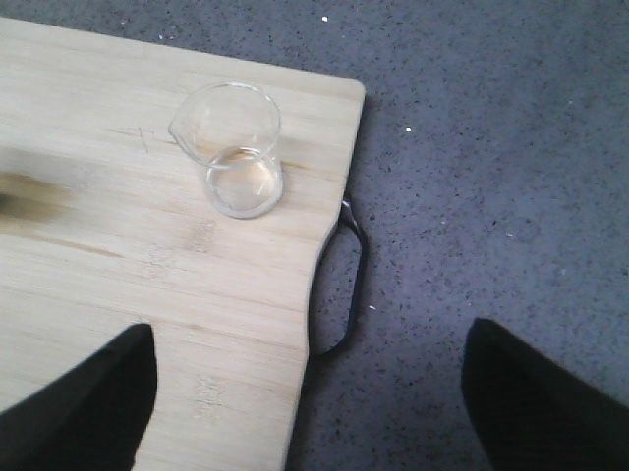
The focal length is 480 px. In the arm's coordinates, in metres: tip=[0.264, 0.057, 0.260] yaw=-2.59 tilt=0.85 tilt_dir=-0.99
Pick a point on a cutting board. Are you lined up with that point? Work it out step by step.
Cutting board: at (114, 240)
Where the gripper would land if it went straight down: (329, 422)
Gap right in the picture ≈ -0.114 m
Gap up in the picture ≈ 0.092 m
Picture right, in the arm's axes = (cos(yaw), sin(yaw)) = (cos(-2.59), sin(-2.59)) = (-0.852, -0.524)
Picture up, in the arm's axes = (-sin(yaw), cos(yaw)) = (0.524, -0.852)
Move = gap right × picture right + gap up × picture up = -0.114 × (-0.852, -0.524) + 0.092 × (0.524, -0.852) = (0.145, -0.019) m
Target = tip + move = (0.264, 0.057) + (0.145, -0.019) = (0.409, 0.038) m
Length of the move = √(0.145² + (-0.019)²) = 0.146 m
Lined up (within 0.02 m)? 0.146 ≥ 0.02, so no
